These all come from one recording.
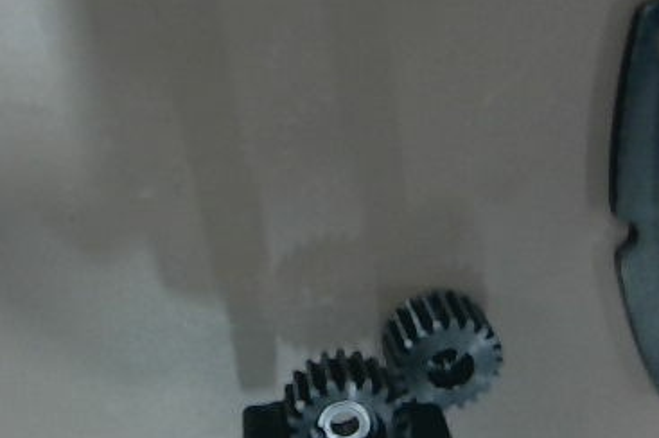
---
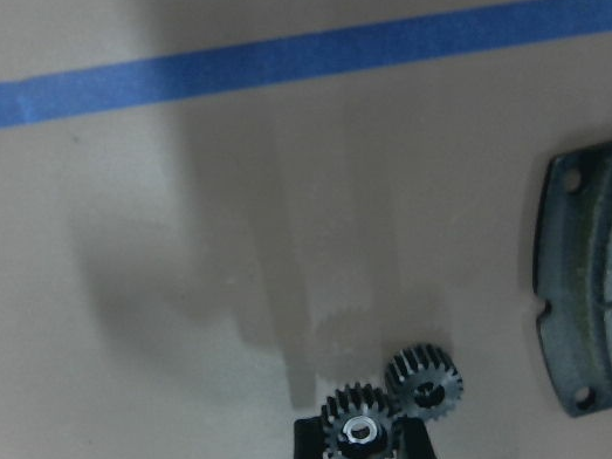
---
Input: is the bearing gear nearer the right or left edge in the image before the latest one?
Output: right
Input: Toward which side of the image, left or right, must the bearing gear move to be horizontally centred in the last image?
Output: left
